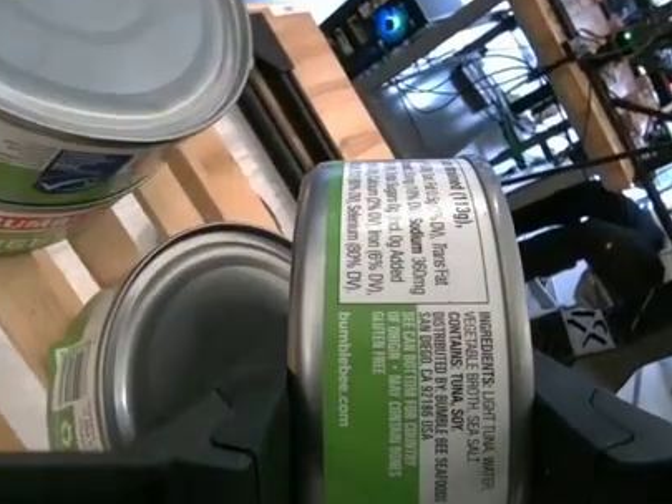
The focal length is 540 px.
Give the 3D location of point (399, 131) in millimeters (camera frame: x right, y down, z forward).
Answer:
(242, -463, 2072)

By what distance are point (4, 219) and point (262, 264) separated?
0.05 meters

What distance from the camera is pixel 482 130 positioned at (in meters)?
2.62

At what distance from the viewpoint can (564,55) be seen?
4.699 ft

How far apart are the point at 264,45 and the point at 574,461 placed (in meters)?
0.46

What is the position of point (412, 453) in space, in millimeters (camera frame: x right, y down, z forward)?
(10, 26, 70)

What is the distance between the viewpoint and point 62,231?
12.7cm

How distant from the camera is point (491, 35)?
7.612 ft

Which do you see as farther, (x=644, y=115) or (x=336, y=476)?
(x=644, y=115)

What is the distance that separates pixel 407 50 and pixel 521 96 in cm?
110.9

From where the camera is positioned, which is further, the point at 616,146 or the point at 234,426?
the point at 616,146

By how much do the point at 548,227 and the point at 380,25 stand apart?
926 millimetres

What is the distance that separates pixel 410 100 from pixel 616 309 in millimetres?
1976

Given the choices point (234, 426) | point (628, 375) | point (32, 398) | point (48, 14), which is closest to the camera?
point (234, 426)

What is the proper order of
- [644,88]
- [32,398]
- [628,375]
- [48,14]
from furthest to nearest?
[644,88], [628,375], [32,398], [48,14]

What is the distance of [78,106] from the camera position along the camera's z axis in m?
0.09

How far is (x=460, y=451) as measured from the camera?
0.230 ft

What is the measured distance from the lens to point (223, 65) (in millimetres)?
113

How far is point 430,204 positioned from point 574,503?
4.6 cm

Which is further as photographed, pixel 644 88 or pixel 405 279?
pixel 644 88

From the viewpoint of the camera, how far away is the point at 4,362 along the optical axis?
0.12 metres

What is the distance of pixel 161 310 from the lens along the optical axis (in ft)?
0.34

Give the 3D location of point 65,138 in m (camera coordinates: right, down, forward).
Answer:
(-0.043, -0.018, 0.085)
